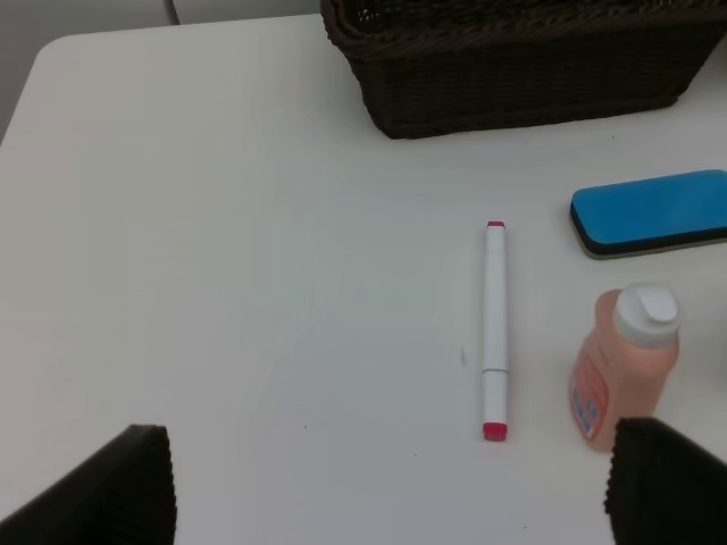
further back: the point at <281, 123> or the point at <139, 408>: the point at <281, 123>
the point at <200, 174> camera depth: 52.2 centimeters
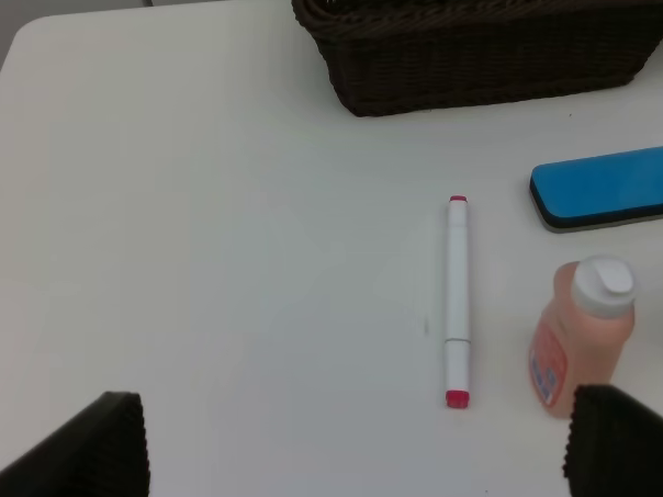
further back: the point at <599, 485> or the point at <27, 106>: the point at <27, 106>
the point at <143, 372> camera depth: 40.3 centimeters
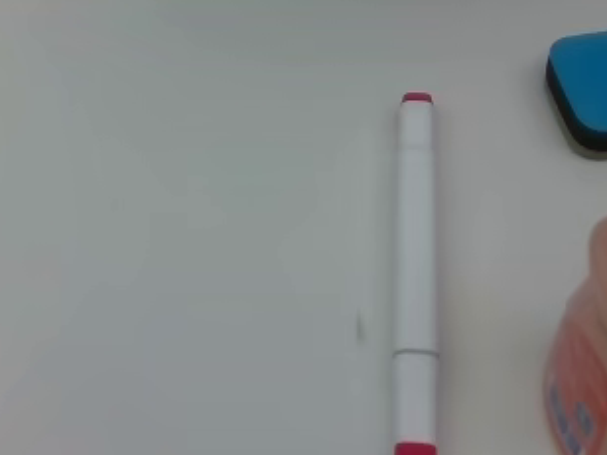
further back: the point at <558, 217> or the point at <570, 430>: the point at <558, 217>
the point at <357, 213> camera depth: 44.4 centimeters
